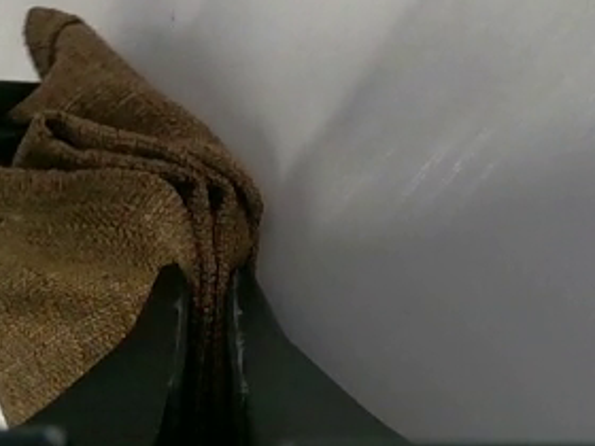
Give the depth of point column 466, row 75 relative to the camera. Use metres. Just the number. 0.126
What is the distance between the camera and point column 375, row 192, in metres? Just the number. 0.136
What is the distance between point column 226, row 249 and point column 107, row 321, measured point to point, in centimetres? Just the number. 2.6
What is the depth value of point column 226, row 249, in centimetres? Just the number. 14.1
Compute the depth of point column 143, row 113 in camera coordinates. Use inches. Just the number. 5.8
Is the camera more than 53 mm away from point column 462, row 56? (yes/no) yes
